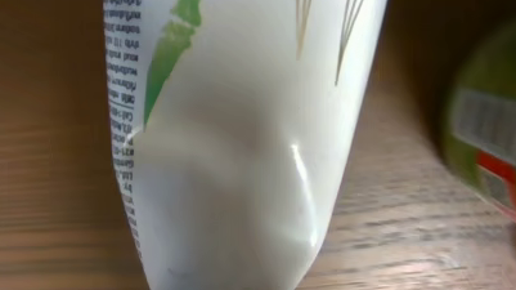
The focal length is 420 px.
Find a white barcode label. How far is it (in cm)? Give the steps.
Pixel: (492, 120)
Edge pixels: (483, 149), (498, 97)
Span in pixels = √((498 - 483)² + (149 - 97)²) = 54 px
Physical span ≈ 1.6 cm
Depth = focal length × physical span / span in pixels = 420 × 1.6 / 54 = 12.4 cm
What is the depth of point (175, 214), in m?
0.07
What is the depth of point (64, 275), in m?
0.17
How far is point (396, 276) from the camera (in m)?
0.16
